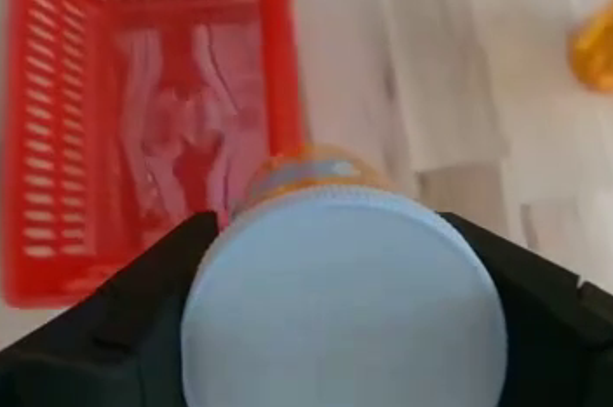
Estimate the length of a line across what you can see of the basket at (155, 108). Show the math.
Actual span ≈ 11.2 cm
Edges: (6, 116), (296, 95)
Span in pixels = √((296 − 6)² + (116 − 95)²) = 291 px
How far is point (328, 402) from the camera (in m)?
0.074
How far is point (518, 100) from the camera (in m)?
0.267
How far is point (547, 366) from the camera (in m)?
0.067
